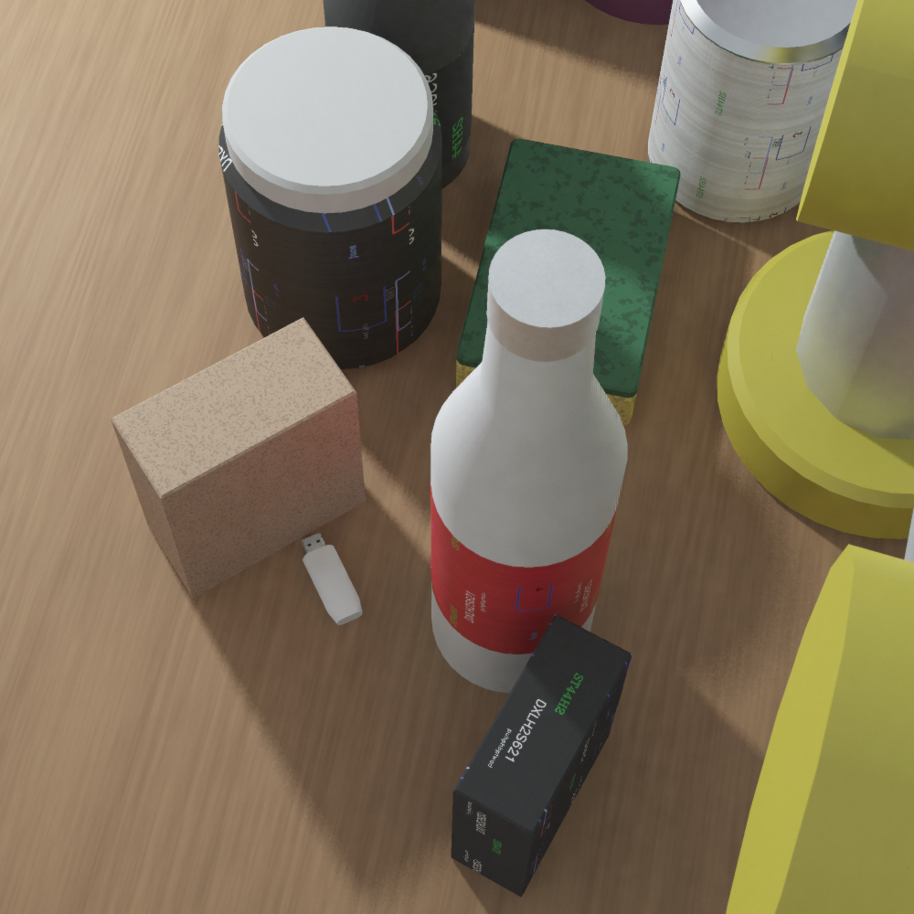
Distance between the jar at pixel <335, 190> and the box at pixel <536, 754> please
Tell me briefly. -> Straight line: 20.3 cm.
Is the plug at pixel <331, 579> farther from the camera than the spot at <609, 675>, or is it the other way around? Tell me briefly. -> The plug at pixel <331, 579>, by depth.
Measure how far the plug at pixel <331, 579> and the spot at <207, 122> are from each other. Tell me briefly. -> They're about 22.8 cm apart.
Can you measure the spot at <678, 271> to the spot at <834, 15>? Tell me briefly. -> Around 12.7 cm, point to point.
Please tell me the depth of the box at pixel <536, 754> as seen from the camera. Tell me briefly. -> Somewhere near 53.5 cm.
